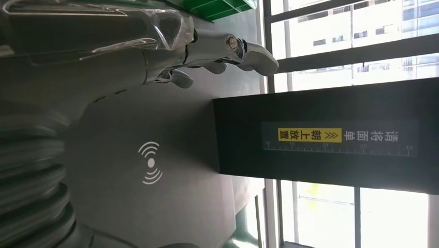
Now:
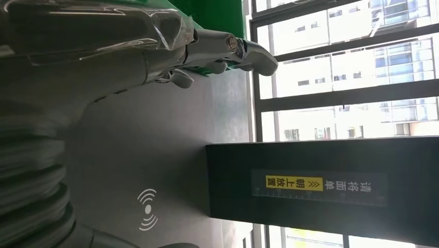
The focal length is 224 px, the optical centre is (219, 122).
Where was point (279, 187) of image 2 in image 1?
[292, 140]
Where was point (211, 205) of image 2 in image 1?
[221, 161]
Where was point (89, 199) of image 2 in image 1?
[80, 148]
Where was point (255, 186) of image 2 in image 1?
[266, 140]
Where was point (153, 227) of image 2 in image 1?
[158, 180]
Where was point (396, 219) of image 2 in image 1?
[425, 170]
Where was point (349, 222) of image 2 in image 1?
[372, 175]
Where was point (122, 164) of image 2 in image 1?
[117, 113]
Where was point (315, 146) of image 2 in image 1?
[335, 93]
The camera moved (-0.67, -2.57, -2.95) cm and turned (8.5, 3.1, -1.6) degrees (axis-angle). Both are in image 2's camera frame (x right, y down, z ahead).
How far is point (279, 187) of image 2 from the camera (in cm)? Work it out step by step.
Match in image 1: (292, 140)
Lens distortion: small
With the camera's turn undone = (292, 140) rotated by (-8.5, -3.1, 1.6) degrees = (279, 175)
Disparity in y = 175 - 187 = -12 px
Pixels from centre = 175 - 122 = 53 px
Depth = (focal length · move down - pixels from centre · move ahead) / disparity = (224 · (-2.57) - 53 · (-2.95)) / (-12) = (-575.68 - (-156.35)) / (-12) = -419.33 / (-12) = 34.9 cm
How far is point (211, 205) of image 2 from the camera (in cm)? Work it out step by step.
Match in image 1: (221, 161)
Lens distortion: small
With the camera's turn undone = (221, 161) rotated by (-8.5, -3.1, 1.6) degrees = (207, 196)
Disparity in y = 196 - 205 = -9 px, too small to triangulate
Depth ≈ 42.0 cm
